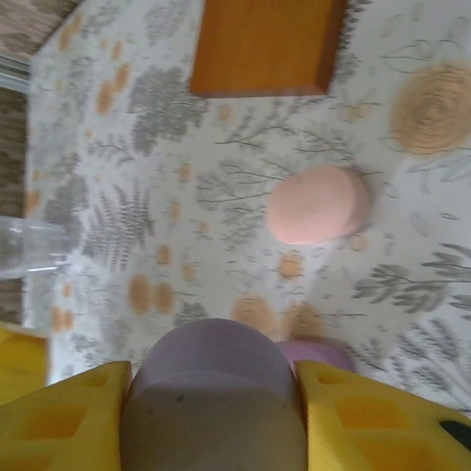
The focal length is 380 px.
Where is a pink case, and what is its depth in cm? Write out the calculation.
Pixel: (319, 204)
Endpoints: (265, 220), (368, 190)
Size in pixels = √((368 − 265)² + (220 − 190)²) = 107 px
Physical size ≈ 6.1 cm
Depth = focal length × physical size ÷ size in pixels = 380 × 6.1 ÷ 107 = 21.7 cm
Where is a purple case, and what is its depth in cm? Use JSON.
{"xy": [212, 358], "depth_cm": 7.7}
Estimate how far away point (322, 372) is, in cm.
8.3
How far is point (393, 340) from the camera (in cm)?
20.2
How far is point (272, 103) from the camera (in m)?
0.269
